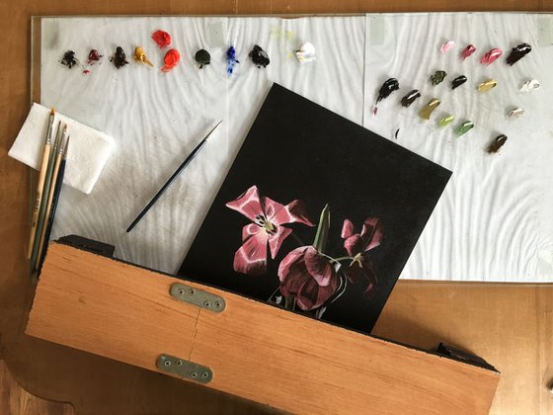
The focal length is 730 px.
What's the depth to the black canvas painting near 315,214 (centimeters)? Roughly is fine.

91 cm

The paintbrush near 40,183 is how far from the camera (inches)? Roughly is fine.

36 in

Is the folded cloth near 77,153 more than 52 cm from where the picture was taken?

yes

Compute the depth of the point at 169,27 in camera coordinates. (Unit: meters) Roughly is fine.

0.92 m

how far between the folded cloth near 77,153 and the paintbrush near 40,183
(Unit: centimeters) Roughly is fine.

6 cm

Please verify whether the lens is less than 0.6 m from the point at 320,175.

no

